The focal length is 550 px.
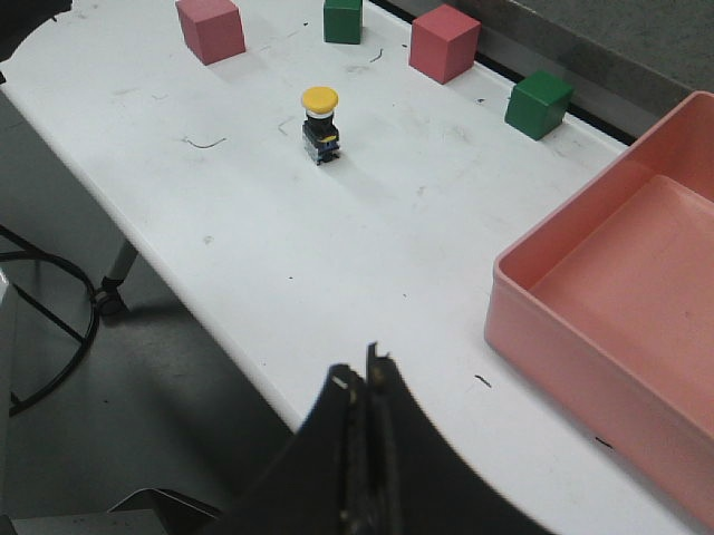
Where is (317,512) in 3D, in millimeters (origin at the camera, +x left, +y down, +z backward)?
(4, 30, -64)

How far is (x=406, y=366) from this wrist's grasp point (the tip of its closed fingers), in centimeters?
34.8

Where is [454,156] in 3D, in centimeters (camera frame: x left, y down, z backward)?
(-11.3, -10.9, -61.3)

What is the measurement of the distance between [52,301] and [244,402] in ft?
1.86

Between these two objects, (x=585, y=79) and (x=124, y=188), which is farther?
(x=585, y=79)

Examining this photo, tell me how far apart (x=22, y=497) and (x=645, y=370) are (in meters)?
1.15

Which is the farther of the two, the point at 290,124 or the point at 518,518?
the point at 290,124

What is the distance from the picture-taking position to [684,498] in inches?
14.89

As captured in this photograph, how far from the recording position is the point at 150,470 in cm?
112.1

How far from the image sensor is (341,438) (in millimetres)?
83

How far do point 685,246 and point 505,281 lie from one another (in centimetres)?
25.1

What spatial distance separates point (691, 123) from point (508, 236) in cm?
20.2

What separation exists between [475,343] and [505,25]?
40.4 centimetres

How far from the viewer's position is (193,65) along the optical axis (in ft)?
2.32

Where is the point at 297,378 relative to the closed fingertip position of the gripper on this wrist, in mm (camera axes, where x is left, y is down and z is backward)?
(49, 69, -331)

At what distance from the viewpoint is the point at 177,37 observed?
74.6 centimetres

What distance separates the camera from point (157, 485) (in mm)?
1104

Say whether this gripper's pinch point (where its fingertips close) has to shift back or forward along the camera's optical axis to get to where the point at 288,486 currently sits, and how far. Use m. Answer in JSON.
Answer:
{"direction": "back", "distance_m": 0.046}

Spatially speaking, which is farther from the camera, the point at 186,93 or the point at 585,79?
the point at 186,93

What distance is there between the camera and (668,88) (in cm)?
54.8

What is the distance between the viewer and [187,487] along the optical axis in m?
1.10

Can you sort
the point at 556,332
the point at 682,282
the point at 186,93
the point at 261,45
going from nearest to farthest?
the point at 556,332 < the point at 682,282 < the point at 186,93 < the point at 261,45

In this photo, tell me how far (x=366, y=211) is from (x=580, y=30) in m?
0.31

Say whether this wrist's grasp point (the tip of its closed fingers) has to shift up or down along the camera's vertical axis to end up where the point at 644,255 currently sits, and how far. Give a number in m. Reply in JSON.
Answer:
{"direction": "up", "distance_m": 0.031}

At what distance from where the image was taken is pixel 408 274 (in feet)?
1.69

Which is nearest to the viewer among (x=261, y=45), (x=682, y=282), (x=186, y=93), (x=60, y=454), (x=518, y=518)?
(x=518, y=518)

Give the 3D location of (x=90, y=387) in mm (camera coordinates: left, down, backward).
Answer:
(583, 295, -1229)
